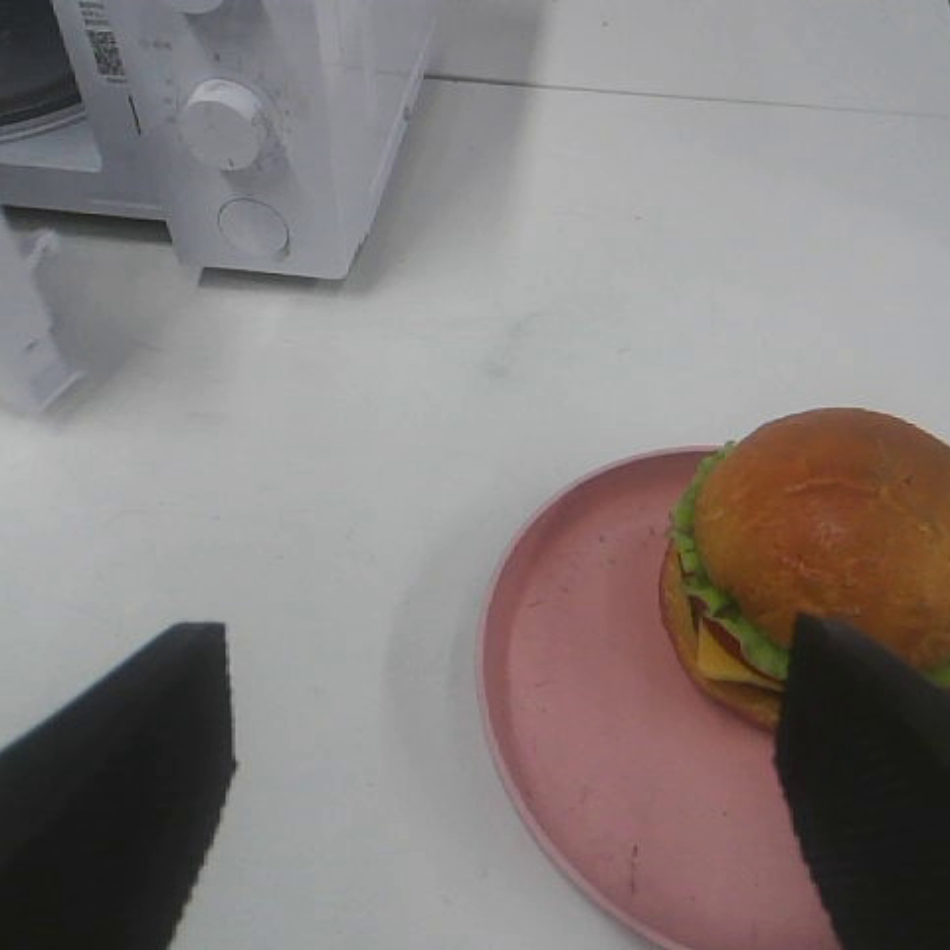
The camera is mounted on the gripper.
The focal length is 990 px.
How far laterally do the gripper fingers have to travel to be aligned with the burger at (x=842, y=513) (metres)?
0.112 metres to the right
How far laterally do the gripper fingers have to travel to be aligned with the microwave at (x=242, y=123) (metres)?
0.110 metres to the left
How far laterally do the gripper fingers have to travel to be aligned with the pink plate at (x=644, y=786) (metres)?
0.055 metres to the right
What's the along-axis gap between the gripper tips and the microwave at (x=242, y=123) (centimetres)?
around 36.7 centimetres
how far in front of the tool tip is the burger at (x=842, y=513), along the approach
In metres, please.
around 0.186 metres
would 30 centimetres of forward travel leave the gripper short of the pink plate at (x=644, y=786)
no
